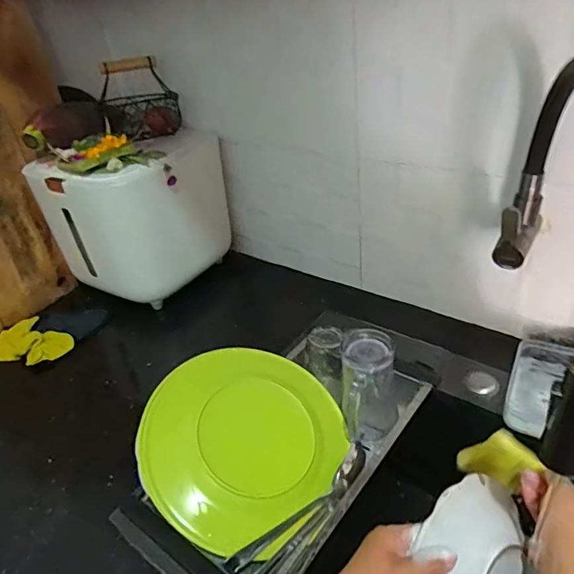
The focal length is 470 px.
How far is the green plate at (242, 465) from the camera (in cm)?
54.9
